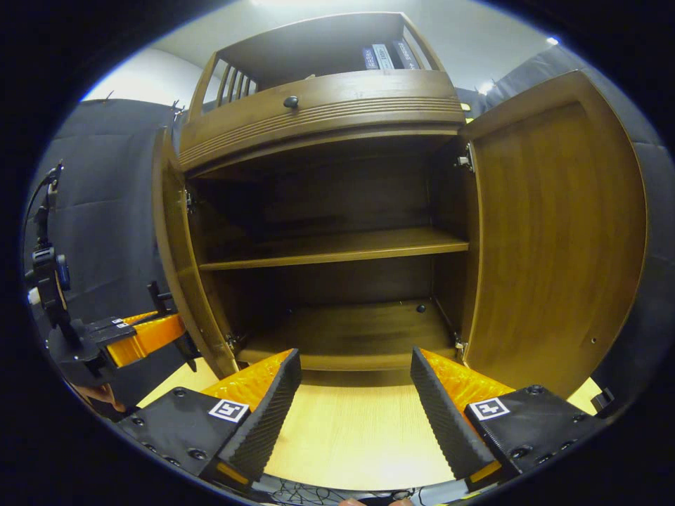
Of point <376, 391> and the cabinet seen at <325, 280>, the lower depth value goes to point <376, 391>.
